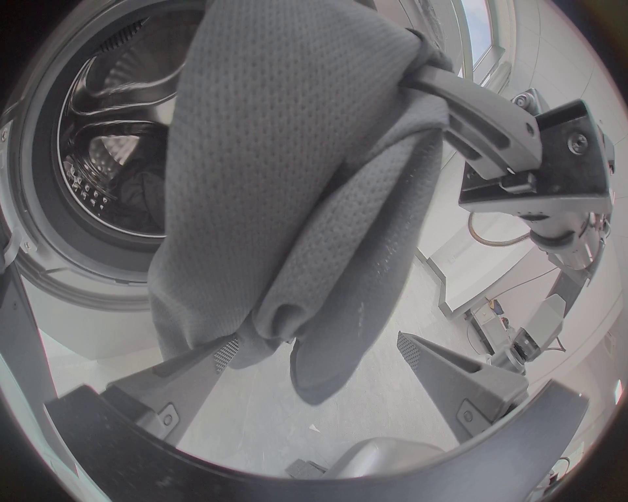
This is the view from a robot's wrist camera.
Of the two, pixel column 393, row 333 and pixel column 443, row 184, which is closest to the camera? Answer in JSON. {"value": "pixel column 393, row 333"}
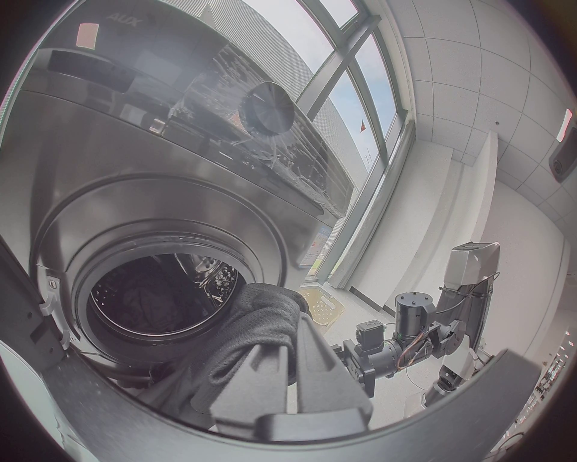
Of the two, pixel column 166, row 147 and pixel column 430, row 213, which is closest to the camera? Answer in JSON. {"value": "pixel column 166, row 147"}
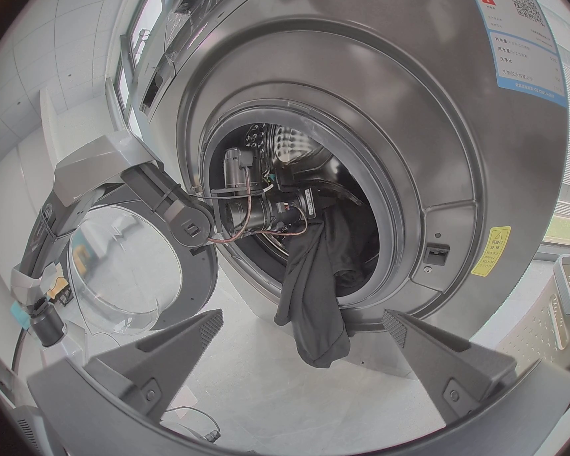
Of the two, pixel column 173, row 243 and pixel column 298, row 118, which is closest to the camera? Answer in JSON. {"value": "pixel column 298, row 118"}
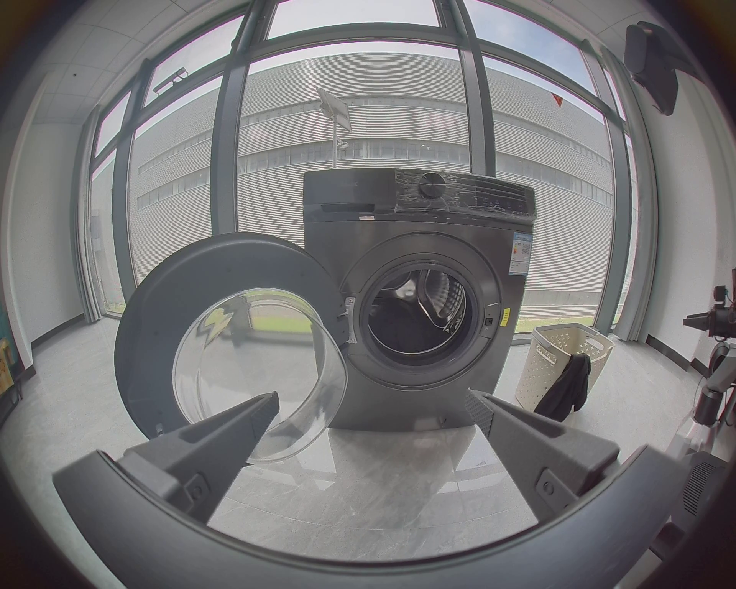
Of the two, pixel column 336, row 151 and pixel column 484, row 364, which is closest to the camera? Answer in JSON. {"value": "pixel column 484, row 364"}
